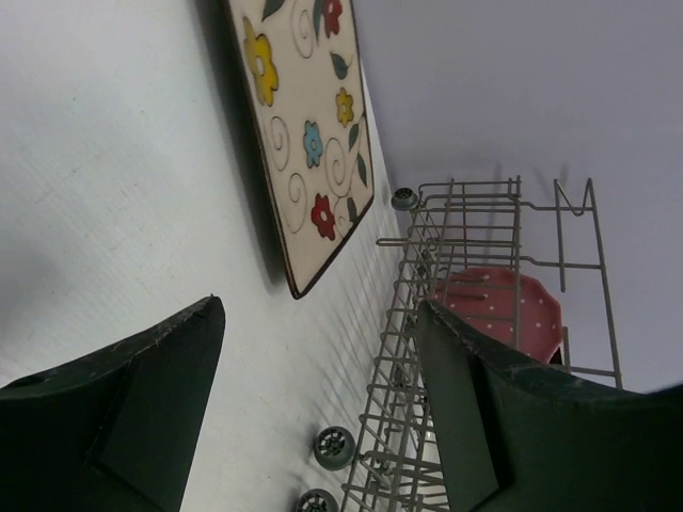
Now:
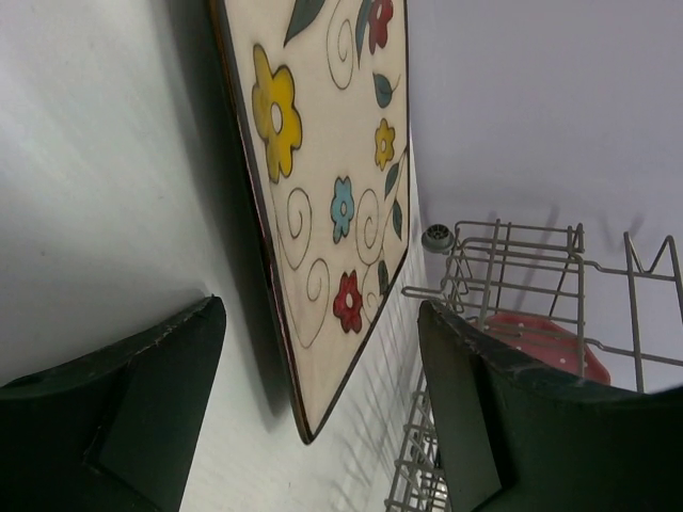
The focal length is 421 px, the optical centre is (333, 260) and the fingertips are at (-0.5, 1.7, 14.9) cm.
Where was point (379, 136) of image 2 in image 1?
[339, 100]
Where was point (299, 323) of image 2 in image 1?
[285, 211]
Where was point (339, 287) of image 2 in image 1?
[315, 202]
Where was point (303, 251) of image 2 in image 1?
[284, 162]
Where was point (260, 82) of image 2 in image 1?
[248, 39]
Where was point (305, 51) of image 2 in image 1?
[276, 27]
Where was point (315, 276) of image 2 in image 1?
[294, 185]
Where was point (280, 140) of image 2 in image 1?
[263, 80]
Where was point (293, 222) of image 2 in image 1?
[276, 139]
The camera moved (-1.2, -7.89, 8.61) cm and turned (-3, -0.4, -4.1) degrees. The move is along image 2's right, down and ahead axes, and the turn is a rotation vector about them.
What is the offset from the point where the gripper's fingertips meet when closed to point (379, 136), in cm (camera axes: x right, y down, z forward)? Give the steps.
Match in image 1: (339, 100)
Lens distortion: small
Without the rotation = (339, 100) rotated by (3, 0.4, 4.1) degrees = (355, 75)
Parallax in y = 75 - 136 = -61 px
Pixels from centre = 75 - 260 = -185 px
Depth = (focal length * move down - pixels from centre * move ahead) / parallax = (421 * (-7.89) - (-185) * 8.61) / (-61) = (-3321.69 - (-1592.85)) / (-61) = -1728.84 / (-61) = 28.3 cm
Right of the camera = (x - centre x) * depth / focal length = (379 - 333) * 28.3 / 421 = 3.1 cm
Down from the camera = (y - centre y) * depth / focal length = (136 - 260) * 28.3 / 421 = -8.3 cm
From the fingertips = (right, down, depth) - fingertips = (3.1, -8.3, 28.3) - (-0.5, 1.7, 14.9) = (3.6, -10.0, 13.4) cm
Between the fingers? no
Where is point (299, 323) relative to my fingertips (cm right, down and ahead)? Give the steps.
Match in image 1: (285, 211)
Lens distortion: small
Without the rotation = (285, 211) rotated by (3, 0.4, 4.1) degrees = (292, 185)
Parallax in y = 185 - 323 = -138 px
Pixels from centre = 185 - 260 = -75 px
Depth = (focal length * move down - pixels from centre * move ahead) / parallax = (421 * (-7.89) - (-75) * 8.61) / (-138) = (-3321.69 - (-645.75)) / (-138) = -2675.94 / (-138) = 19.4 cm
Right of the camera = (x - centre x) * depth / focal length = (299 - 333) * 19.4 / 421 = -1.6 cm
Down from the camera = (y - centre y) * depth / focal length = (323 - 260) * 19.4 / 421 = 2.9 cm
From the fingertips = (right, down, depth) - fingertips = (-1.6, 2.9, 19.4) - (-0.5, 1.7, 14.9) = (-1.1, 1.2, 4.5) cm
Between the fingers? no
